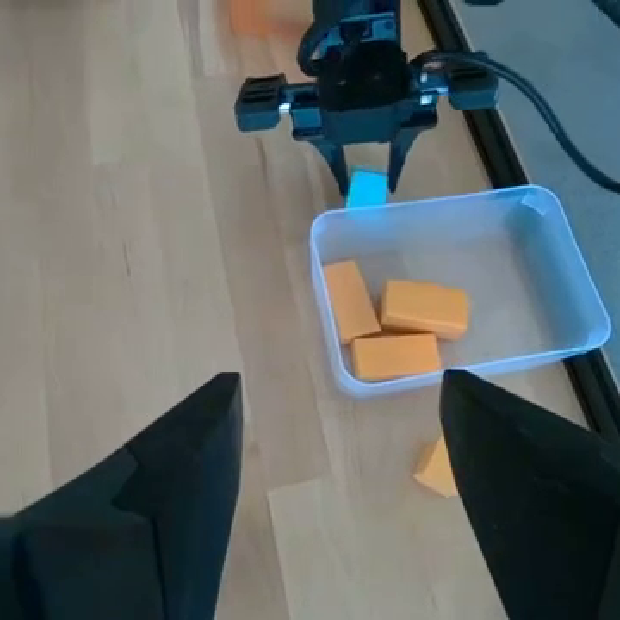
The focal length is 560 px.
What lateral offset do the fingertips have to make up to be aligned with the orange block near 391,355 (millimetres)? About 66 mm right, I think.
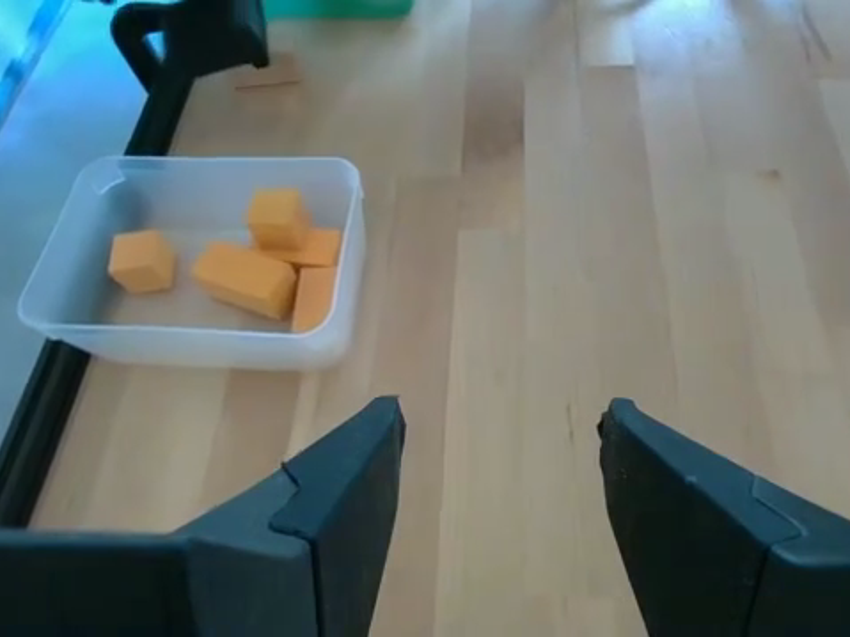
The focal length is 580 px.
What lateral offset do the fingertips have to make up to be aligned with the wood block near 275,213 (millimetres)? About 126 mm left, I think.
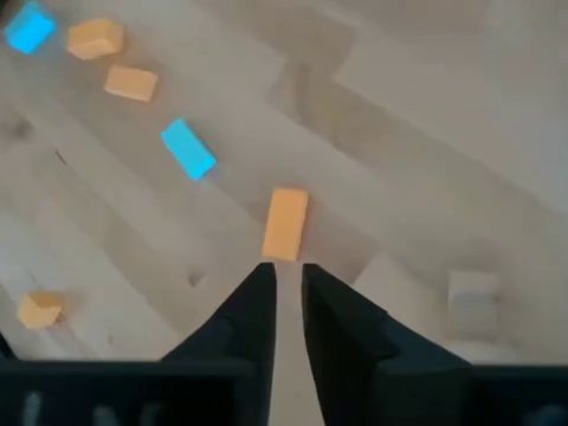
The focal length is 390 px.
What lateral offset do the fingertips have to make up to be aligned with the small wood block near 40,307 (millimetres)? About 258 mm left, I think.
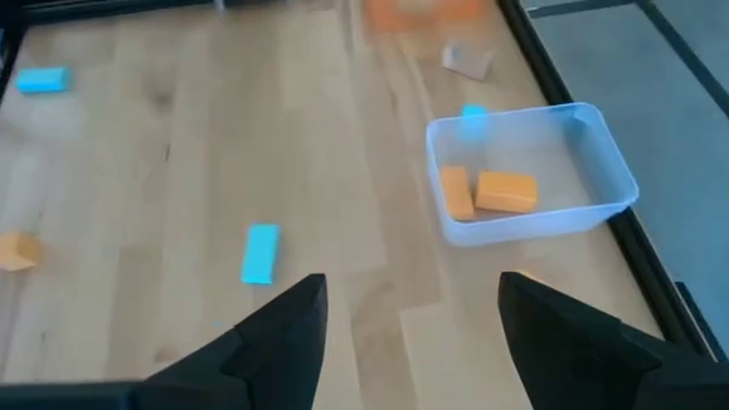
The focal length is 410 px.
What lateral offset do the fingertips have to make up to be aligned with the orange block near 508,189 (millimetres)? About 125 mm right, I think.
